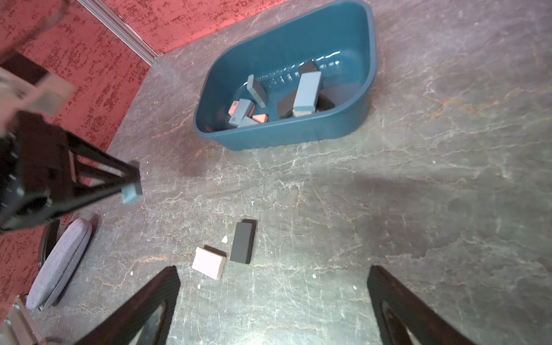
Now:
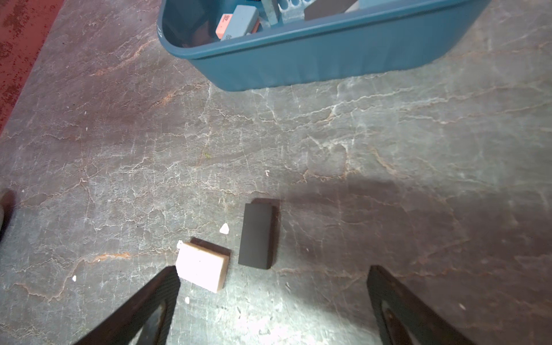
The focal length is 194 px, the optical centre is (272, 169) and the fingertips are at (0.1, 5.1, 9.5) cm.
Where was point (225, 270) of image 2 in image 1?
[222, 266]
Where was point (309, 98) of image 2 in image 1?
[280, 155]
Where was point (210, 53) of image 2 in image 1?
[221, 135]
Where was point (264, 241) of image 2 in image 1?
[245, 246]
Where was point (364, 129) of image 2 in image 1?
[310, 175]
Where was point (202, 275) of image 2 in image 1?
[208, 269]
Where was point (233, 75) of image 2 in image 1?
[234, 143]
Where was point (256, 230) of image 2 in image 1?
[242, 240]
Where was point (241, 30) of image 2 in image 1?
[241, 114]
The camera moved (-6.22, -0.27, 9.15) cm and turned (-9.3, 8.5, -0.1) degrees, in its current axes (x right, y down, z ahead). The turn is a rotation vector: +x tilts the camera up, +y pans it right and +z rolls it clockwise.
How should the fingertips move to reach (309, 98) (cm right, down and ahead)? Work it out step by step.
Same point in image 1: (280, 155)
Lens distortion: small
Without the rotation = (280, 155) rotated by (9.3, -8.5, 0.1) degrees = (251, 122)
Disparity in x = 251 − 309 = -58 px
Pixels from centre = 251 − 272 = -21 px
Depth = (focal length × move right − pixels from centre × move ahead) / disparity = (194 × (-6.22) − (-21) × 9.15) / (-58) = (-1206.68 − (-192.15)) / (-58) = -1014.53 / (-58) = 17.5 cm
Right of the camera ≈ 3.3 cm
Down from the camera ≈ -6.0 cm
Offset = (right, down, depth) − fingertips = (3.3, -6.0, 17.5) − (0.1, 5.1, 9.5) = (3.2, -11.1, 8.0) cm
Is that point where the fingertips would close? no
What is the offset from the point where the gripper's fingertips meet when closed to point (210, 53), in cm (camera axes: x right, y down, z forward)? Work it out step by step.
Same point in image 1: (221, 135)
Lens distortion: small
Without the rotation = (221, 135) rotated by (9.3, -8.5, 0.1) degrees = (186, 98)
Disparity in y = 98 − 53 = 45 px
Pixels from centre = 98 − 169 = -71 px
Depth = (focal length × move down − pixels from centre × move ahead) / disparity = (194 × (-0.27) − (-71) × 9.15) / 45 = (-52.38 − (-649.65)) / 45 = 597.27 / 45 = 13.3 cm
Right of the camera ≈ -4.3 cm
Down from the camera ≈ -7.5 cm
Offset = (right, down, depth) − fingertips = (-4.3, -7.5, 13.3) − (0.1, 5.1, 9.5) = (-4.4, -12.6, 3.8) cm
Is that point where the fingertips would close? no
